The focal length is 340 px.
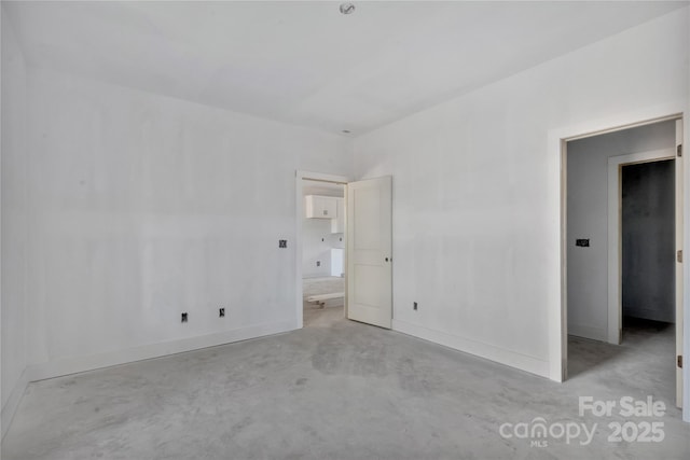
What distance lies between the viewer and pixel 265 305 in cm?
435

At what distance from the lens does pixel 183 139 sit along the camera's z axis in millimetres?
3771

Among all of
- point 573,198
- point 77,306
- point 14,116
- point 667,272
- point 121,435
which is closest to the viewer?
point 121,435

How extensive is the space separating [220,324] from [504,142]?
3.71 metres

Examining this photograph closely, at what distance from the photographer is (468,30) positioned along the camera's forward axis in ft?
8.13

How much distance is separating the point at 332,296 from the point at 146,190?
12.8ft

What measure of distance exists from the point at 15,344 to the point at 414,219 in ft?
12.9

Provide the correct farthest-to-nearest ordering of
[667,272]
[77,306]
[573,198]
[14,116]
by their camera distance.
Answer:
[667,272]
[573,198]
[77,306]
[14,116]

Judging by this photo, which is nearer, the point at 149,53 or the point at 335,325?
the point at 149,53

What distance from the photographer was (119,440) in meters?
2.11

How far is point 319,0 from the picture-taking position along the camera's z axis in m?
2.14

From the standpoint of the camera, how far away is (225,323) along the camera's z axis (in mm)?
4027

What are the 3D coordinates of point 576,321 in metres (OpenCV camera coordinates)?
(2.87, 1.14, 4.16)

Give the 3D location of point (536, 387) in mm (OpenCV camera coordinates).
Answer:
(1582, 1301, 2773)

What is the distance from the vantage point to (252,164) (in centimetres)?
426

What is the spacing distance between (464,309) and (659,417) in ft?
5.44

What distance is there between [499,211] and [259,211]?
111 inches

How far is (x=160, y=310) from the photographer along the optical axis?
3.59 metres

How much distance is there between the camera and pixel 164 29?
245cm

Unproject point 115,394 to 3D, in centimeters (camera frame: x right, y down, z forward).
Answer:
(-185, 133, 270)

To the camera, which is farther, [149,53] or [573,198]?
[573,198]

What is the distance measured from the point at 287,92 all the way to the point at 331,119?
3.04 ft

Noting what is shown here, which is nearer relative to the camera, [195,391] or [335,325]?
[195,391]
